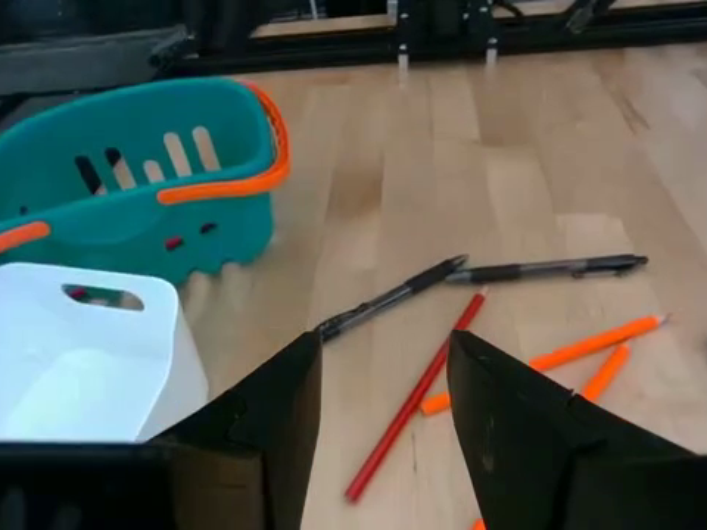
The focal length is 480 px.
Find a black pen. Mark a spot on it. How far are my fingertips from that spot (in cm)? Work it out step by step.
Where the fingertips would meet: at (388, 353), depth: about 11.0 cm
Black pen: at (620, 264), depth: about 33.6 cm
Forward = object depth - fingertip depth = 33.6 - 11.0 = 22.6 cm
Right of the fingertips: about 18.6 cm
Down from the fingertips: about -2.3 cm
Distance = sqrt(forward^2 + right^2 + down^2) = sqrt(22.6^2 + 18.6^2 + (-2.3)^2) = 29.4 cm
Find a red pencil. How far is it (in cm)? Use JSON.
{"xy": [355, 490], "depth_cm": 25.0}
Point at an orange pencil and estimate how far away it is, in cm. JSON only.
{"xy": [645, 324], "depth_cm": 30.2}
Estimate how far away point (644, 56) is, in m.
0.554
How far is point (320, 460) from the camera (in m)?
0.267
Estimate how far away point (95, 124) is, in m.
0.398
